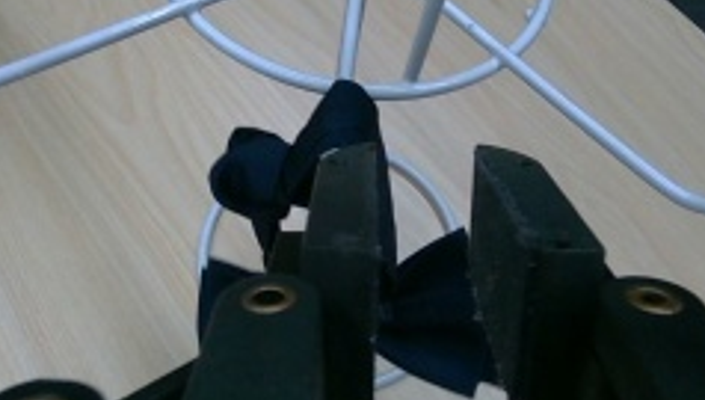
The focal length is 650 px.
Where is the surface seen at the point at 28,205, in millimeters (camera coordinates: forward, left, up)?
(331, 165, -3)

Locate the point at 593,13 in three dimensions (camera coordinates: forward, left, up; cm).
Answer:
(42.5, -16.4, 12.7)

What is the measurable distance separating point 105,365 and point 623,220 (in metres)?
0.278

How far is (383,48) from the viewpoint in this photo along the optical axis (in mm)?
395

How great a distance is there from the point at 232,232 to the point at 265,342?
0.274 metres

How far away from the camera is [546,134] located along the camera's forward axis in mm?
378

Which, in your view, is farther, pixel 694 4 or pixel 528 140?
pixel 694 4

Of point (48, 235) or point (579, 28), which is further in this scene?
point (579, 28)

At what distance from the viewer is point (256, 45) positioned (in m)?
0.387

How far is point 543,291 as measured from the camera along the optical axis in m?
0.076

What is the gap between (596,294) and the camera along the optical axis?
7.5 centimetres

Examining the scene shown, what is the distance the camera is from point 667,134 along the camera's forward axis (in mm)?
387

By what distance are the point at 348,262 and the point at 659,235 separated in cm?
33.0

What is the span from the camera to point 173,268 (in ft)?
1.061

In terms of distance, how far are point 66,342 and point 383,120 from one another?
0.654 ft

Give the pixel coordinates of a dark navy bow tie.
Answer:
[268, 173]

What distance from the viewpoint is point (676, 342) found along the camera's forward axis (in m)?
0.064

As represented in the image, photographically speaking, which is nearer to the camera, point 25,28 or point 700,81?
point 25,28
